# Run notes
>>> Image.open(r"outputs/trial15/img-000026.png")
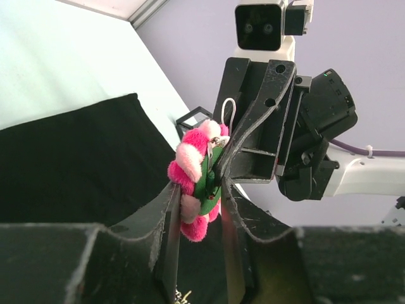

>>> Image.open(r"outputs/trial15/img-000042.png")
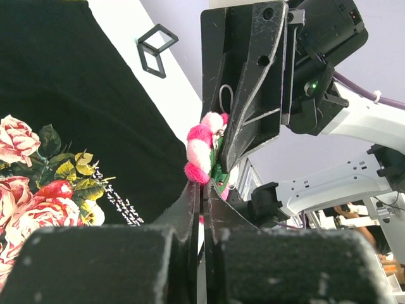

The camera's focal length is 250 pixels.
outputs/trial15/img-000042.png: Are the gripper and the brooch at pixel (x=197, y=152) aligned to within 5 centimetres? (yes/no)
Yes
